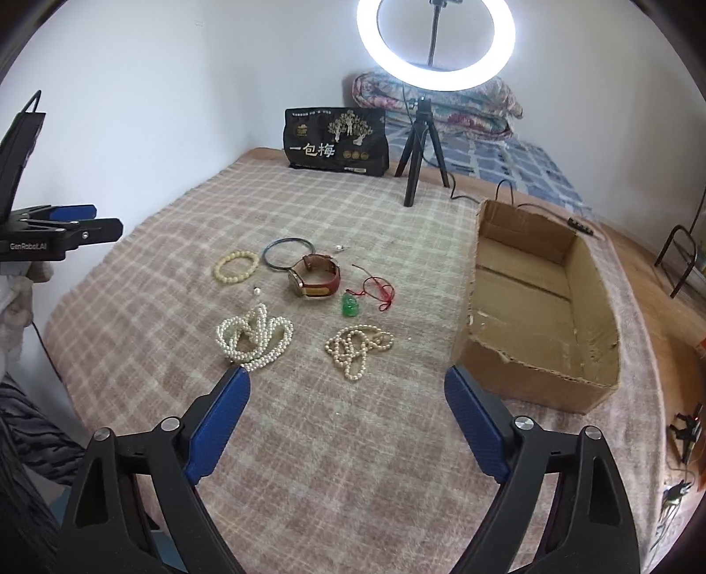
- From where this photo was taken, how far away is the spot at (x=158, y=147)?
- Roughly 41.1 cm.
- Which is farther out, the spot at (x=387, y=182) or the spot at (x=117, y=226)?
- The spot at (x=387, y=182).
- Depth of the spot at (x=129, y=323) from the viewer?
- Roughly 26.8 cm from the viewpoint.
